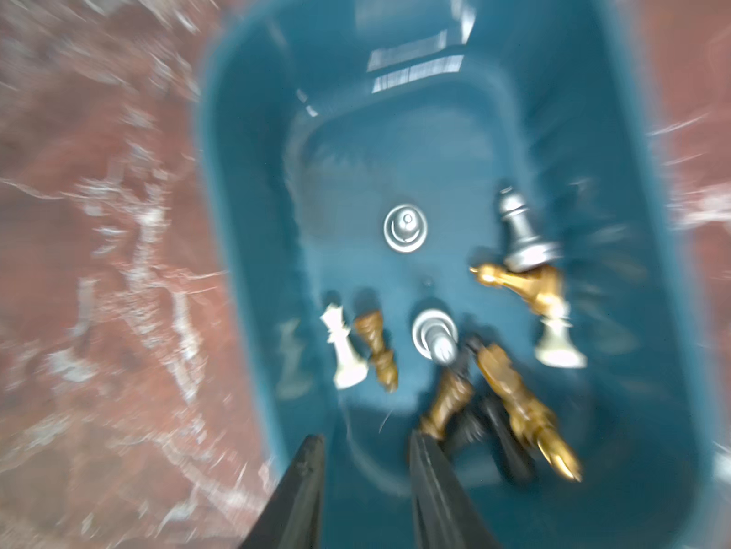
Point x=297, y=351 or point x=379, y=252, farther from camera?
Point x=379, y=252 is deeper.
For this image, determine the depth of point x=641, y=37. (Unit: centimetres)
Estimated at 16.8 cm.
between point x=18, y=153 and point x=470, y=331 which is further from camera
Point x=18, y=153 is more distant.
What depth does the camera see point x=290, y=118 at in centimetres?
Its depth is about 17.1 cm.
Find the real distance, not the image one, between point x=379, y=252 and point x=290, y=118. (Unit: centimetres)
It comes to 8.6 cm.
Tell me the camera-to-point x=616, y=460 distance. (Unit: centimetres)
The depth is 14.5 cm.
